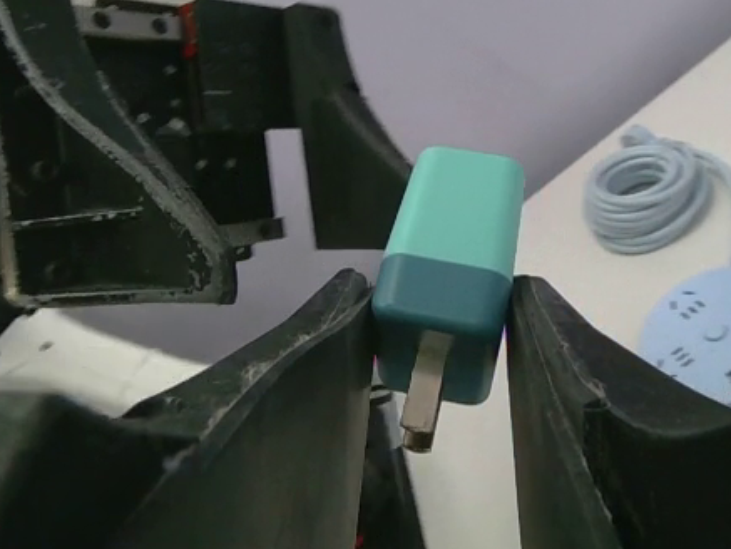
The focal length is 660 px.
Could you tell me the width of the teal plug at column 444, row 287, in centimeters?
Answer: 2.6 cm
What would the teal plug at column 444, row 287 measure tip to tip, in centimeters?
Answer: 6.5 cm
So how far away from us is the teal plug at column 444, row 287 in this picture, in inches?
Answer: 5.0 in
